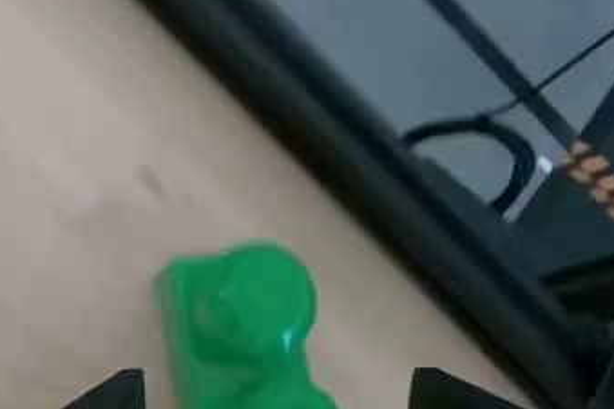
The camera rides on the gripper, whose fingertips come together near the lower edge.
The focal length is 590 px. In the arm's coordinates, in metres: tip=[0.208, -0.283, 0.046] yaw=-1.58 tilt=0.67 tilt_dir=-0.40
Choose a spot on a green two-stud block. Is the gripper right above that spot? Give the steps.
Green two-stud block: at (252, 382)
Spot straight below the gripper: (267, 394)
Gap right in the image ≈ 0.000 m
Gap up in the image ≈ 0.003 m
Image right, in the arm's axes = (cos(yaw), sin(yaw)) = (cos(-1.58), sin(-1.58)) = (-0.009, -1.000)
Image up, in the arm's axes = (-sin(yaw), cos(yaw)) = (1.000, -0.009)
Move = gap right × image right + gap up × image up = 0.000 × (-0.009, -1.000) + 0.003 × (1.000, -0.009) = (0.003, 0.000) m
Target = tip + move = (0.208, -0.283) + (0.003, 0.000) = (0.211, -0.283) m
Length of the move = √(0.003² + 0.000²) = 0.003 m
Lined up (within 0.02 m)? 0.003 < 0.02, so yes
